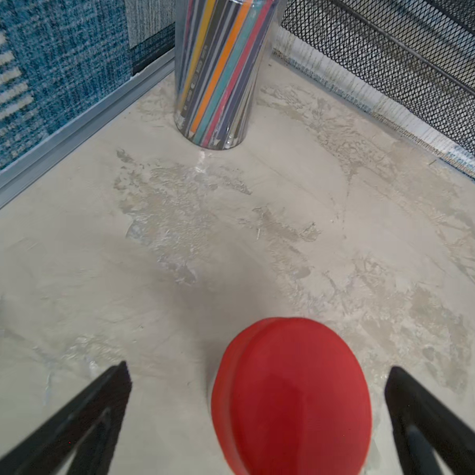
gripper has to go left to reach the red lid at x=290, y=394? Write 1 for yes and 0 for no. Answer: 0
